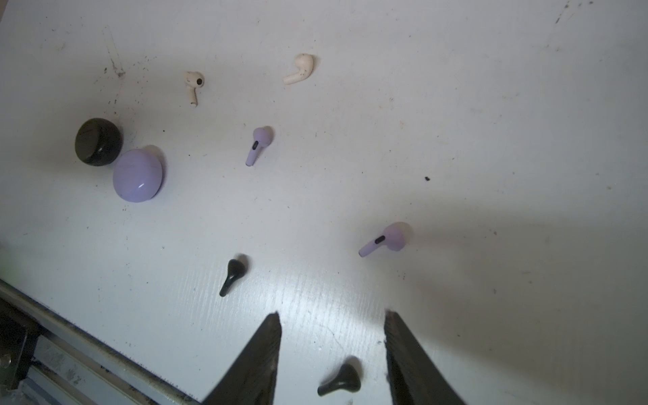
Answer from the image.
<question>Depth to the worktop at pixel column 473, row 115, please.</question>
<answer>Depth: 15.9cm.</answer>
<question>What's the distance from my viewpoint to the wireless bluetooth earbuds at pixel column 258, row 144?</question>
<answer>Estimated at 20.2cm.</answer>
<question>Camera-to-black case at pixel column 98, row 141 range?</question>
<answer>Roughly 24.1cm from the viewpoint.</answer>
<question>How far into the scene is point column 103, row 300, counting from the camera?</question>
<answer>About 23.4cm from the camera.</answer>
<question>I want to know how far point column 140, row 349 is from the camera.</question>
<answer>The depth is 21.1cm.</answer>
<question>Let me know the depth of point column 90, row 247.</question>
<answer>The depth is 25.0cm.</answer>
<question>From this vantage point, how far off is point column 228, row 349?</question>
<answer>About 18.6cm.</answer>
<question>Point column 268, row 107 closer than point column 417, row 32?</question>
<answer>no</answer>
